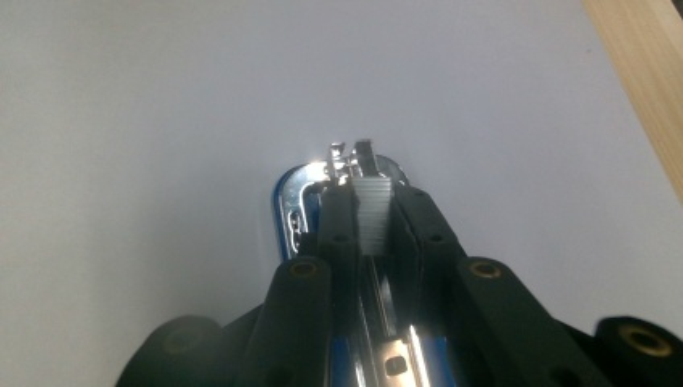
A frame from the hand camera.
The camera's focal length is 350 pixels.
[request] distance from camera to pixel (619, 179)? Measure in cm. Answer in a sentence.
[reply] Pixel (619, 179) has a depth from the camera of 17.2 cm.
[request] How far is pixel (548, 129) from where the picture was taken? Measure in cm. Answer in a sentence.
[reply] The range from the camera to pixel (548, 129) is 17.7 cm.
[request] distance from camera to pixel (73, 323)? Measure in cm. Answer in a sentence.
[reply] The depth of pixel (73, 323) is 12.7 cm.
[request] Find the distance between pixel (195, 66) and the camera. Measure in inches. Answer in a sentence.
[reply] The estimated depth of pixel (195, 66) from the camera is 6.5 in.
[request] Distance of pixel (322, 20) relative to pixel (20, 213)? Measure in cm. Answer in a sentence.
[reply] Taking depth into account, pixel (20, 213) and pixel (322, 20) are 15.9 cm apart.
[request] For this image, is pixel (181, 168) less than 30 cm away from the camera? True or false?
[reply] True
